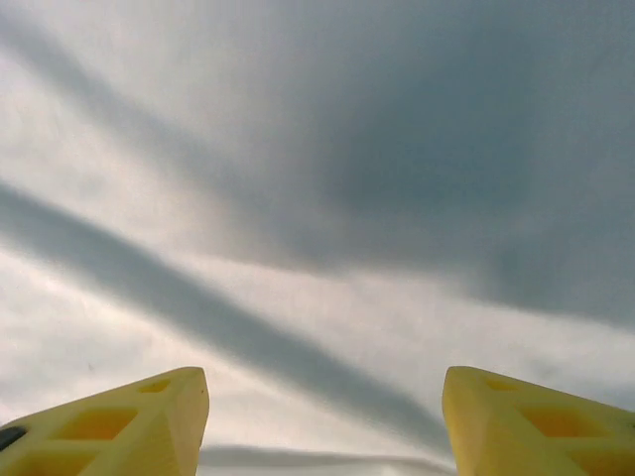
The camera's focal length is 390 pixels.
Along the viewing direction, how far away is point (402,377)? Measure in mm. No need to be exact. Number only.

128

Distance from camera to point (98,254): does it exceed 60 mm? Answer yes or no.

yes

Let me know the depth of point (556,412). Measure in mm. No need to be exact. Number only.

71

